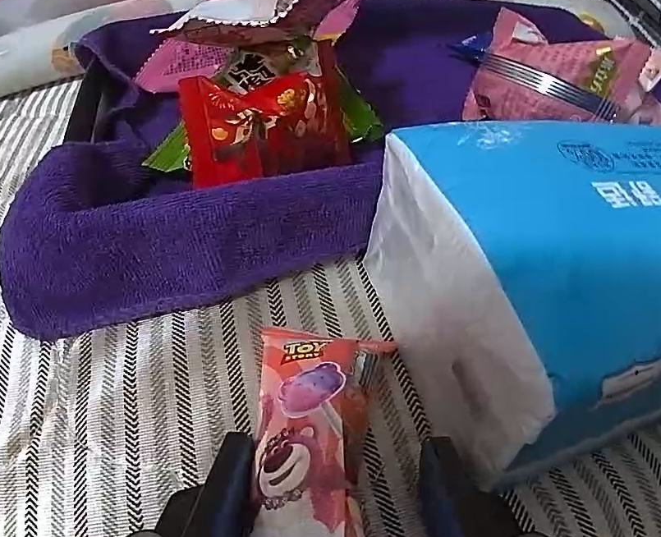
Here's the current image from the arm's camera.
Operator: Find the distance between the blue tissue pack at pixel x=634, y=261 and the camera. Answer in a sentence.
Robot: The camera is 9.3 cm from the blue tissue pack at pixel x=634, y=261.
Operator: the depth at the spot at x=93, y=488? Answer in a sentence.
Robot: I'd estimate 11.3 cm.
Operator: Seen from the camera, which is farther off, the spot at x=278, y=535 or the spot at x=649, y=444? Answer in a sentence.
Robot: My answer is the spot at x=649, y=444.
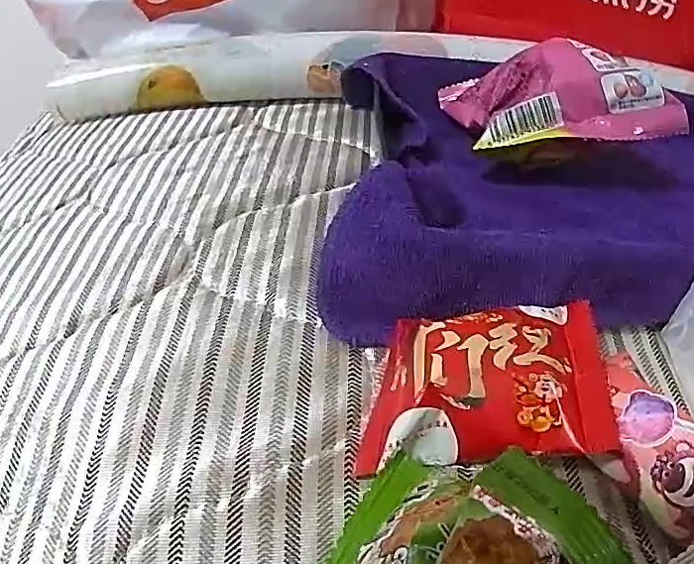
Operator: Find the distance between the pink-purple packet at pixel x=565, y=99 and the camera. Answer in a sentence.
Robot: The camera is 26.2 cm from the pink-purple packet at pixel x=565, y=99.
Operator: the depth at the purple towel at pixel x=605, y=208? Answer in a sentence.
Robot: I'd estimate 27.4 cm.
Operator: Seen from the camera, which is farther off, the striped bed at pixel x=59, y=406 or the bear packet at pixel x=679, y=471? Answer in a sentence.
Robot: My answer is the striped bed.
